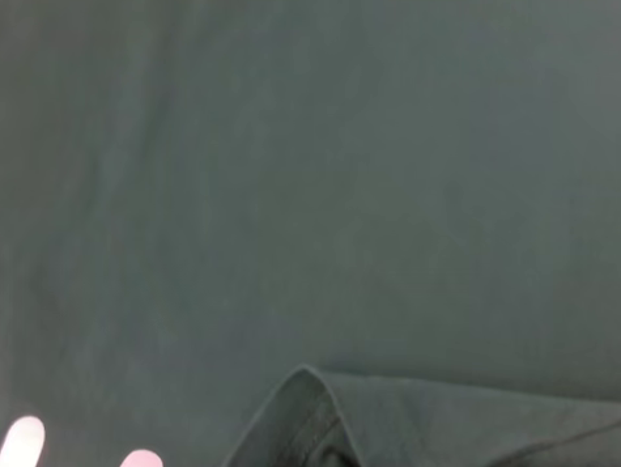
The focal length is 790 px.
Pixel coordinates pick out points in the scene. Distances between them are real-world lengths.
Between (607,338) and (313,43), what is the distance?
0.494 feet

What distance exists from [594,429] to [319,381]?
0.08 m

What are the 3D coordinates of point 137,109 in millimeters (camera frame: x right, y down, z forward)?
(-63, -45, 289)

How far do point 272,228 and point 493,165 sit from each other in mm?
82

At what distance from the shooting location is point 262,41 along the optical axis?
0.30 meters

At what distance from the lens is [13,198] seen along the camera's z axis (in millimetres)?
272

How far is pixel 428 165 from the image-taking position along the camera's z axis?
0.922 feet

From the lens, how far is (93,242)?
26.5 cm

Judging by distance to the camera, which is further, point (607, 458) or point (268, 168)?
point (268, 168)

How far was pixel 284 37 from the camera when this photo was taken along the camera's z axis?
12.05 inches

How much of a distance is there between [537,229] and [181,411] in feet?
0.43

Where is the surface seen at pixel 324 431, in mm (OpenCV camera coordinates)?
(4, 58, 235)

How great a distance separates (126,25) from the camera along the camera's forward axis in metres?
0.31

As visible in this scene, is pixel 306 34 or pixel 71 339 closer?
pixel 71 339

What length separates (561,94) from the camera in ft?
0.97

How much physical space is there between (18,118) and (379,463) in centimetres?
17.5

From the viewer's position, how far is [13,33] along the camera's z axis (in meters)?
0.30

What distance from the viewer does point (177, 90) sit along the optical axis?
29.3 centimetres

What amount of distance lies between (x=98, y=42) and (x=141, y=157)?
0.06 metres

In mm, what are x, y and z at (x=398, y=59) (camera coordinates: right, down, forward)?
(33, -66, 303)
